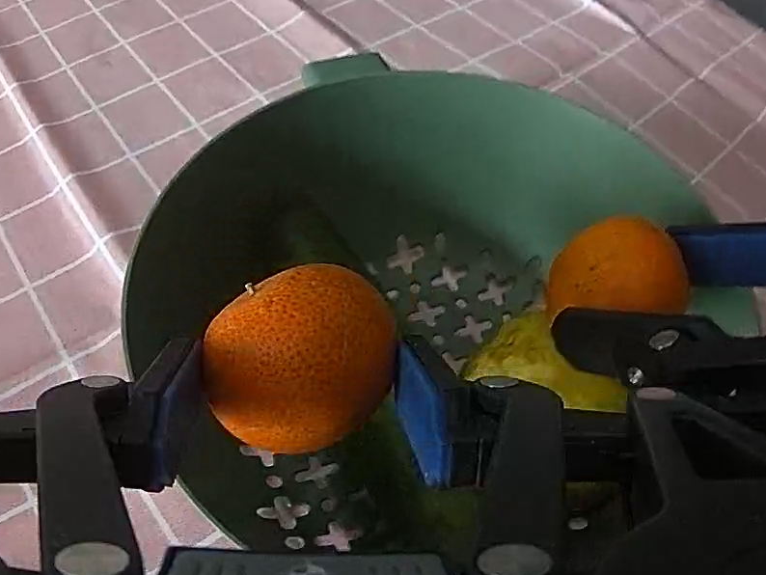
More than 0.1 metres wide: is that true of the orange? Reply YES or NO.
NO
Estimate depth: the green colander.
0.278 metres
